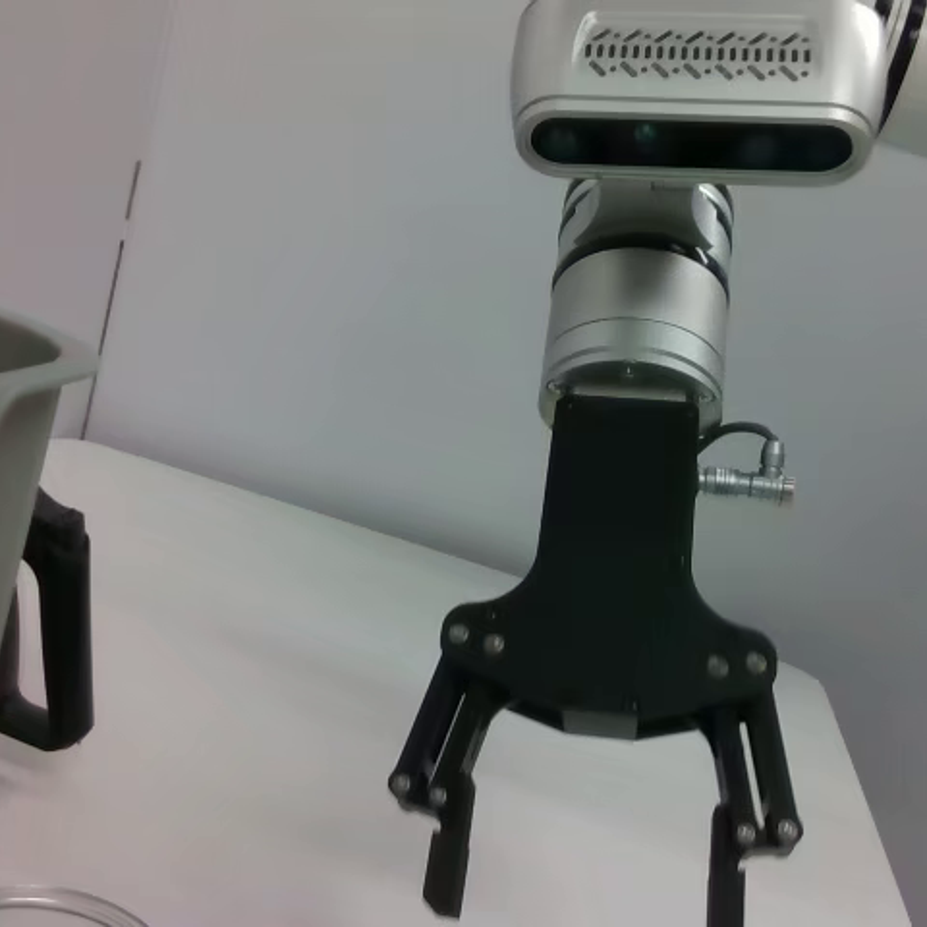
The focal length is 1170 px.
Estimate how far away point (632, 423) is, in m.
0.357
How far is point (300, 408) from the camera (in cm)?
87.3
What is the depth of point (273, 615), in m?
0.669
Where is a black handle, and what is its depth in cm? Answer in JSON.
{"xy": [56, 545], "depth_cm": 42.2}
